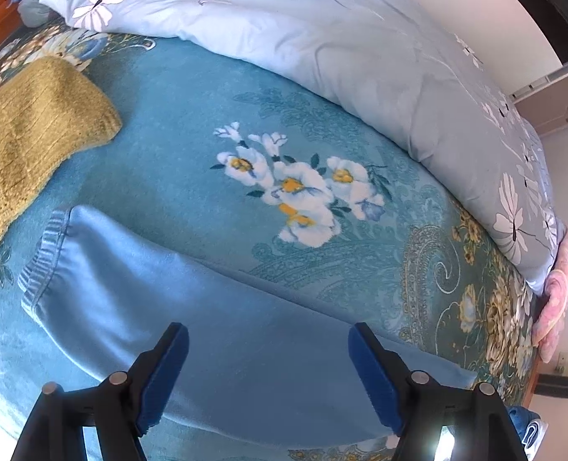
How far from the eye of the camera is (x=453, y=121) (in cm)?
37.6

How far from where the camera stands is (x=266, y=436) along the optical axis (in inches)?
7.69

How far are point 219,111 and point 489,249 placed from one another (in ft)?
1.87

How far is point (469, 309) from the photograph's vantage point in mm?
365

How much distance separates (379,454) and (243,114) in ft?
1.70

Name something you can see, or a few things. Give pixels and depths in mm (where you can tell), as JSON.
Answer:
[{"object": "olive knit sweater", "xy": [13, 147]}, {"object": "pale floral duvet", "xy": [351, 43], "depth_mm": 328}, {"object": "light blue garment", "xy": [193, 326]}, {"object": "teal floral bedspread", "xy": [167, 122], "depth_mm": 267}]

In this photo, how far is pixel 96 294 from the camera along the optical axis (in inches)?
7.15

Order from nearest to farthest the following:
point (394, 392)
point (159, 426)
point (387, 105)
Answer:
point (394, 392) < point (159, 426) < point (387, 105)

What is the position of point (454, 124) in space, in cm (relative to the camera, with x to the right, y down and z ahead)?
(32.1, -20.7, 37.5)

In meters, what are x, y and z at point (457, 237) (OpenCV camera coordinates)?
(0.312, 0.004, 0.385)

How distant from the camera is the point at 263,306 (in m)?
0.24

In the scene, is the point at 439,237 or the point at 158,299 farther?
the point at 439,237

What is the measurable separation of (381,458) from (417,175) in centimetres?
45.5

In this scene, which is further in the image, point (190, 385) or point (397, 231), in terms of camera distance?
point (397, 231)

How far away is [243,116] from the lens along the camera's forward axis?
0.30m

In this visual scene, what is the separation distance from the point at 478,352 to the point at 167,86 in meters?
0.70

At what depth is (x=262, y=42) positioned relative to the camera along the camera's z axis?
11.55 inches

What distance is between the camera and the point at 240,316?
0.23 m
